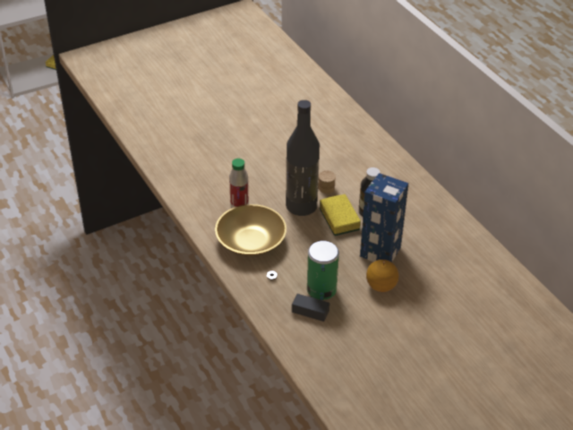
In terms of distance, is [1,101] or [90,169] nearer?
[90,169]

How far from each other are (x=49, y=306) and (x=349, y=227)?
119.7cm

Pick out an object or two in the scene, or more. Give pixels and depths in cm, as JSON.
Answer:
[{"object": "cylinder", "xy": [327, 182], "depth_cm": 246.0}, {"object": "box", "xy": [383, 218], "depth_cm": 221.6}]

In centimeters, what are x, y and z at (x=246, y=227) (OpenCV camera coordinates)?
(-9.3, 3.0, 238.9)

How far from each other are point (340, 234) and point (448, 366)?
0.435 m

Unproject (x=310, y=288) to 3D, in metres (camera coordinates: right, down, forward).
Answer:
(0.051, 0.158, 2.219)

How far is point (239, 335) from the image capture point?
3.078m

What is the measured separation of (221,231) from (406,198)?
43.1cm

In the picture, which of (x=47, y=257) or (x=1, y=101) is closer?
(x=47, y=257)

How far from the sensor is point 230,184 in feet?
7.836

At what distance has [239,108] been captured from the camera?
107.37 inches

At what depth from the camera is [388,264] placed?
87.51 inches

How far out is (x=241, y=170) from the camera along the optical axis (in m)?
2.360

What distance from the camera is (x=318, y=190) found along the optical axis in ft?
8.181

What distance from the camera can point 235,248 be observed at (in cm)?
233.5

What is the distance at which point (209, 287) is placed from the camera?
3.221m

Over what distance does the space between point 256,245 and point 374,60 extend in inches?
30.08

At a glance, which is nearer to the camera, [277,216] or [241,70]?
[277,216]
